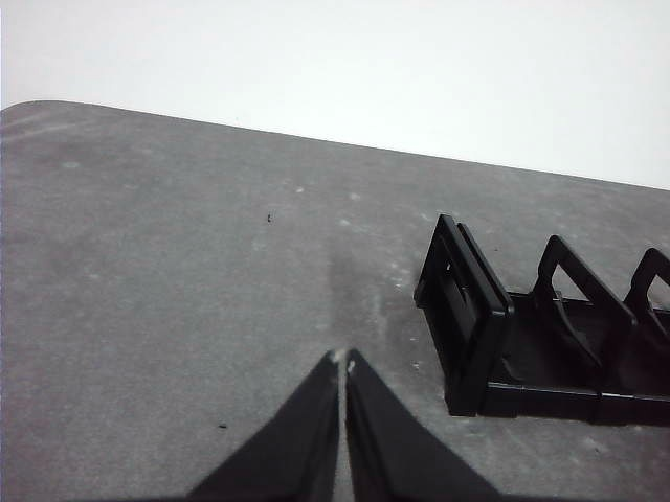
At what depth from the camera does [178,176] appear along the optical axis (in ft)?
1.703

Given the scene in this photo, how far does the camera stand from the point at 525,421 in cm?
29.3

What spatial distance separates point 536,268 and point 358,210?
0.191 m

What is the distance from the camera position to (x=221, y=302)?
343 millimetres

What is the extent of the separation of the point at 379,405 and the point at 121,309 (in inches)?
10.90

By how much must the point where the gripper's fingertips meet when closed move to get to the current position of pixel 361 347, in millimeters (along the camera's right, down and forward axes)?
(12, 37, 203)

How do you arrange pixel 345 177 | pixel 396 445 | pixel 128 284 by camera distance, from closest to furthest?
1. pixel 396 445
2. pixel 128 284
3. pixel 345 177

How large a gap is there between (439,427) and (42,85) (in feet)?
2.310

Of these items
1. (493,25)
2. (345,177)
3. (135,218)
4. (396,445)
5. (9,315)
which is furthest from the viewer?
(493,25)

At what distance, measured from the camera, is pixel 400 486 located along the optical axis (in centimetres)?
6.8

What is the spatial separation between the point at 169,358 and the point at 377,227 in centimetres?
26.2

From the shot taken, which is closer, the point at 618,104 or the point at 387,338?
the point at 387,338

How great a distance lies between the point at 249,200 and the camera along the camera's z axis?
498 mm

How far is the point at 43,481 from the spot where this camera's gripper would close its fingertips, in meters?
0.179

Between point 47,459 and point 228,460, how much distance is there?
0.657 ft

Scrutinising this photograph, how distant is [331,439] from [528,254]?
0.442 metres

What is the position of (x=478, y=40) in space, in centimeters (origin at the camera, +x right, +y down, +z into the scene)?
(18.5, -28.8, 65.1)

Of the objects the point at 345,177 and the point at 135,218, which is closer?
the point at 135,218

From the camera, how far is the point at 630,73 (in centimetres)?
67.3

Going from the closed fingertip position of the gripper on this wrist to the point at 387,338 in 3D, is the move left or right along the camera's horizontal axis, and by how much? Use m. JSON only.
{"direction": "right", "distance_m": 0.031}

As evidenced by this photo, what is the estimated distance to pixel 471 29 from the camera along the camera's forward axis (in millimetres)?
644

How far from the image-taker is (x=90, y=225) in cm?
40.5

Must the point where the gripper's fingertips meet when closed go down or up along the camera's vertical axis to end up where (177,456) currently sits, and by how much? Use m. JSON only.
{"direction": "down", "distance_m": 0.071}

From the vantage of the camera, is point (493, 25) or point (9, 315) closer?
point (9, 315)

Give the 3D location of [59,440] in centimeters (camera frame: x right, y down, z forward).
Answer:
(-13.8, 9.2, 23.2)

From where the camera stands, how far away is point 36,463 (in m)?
0.220

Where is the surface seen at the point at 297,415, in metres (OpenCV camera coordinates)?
(-0.008, 0.030, 0.088)
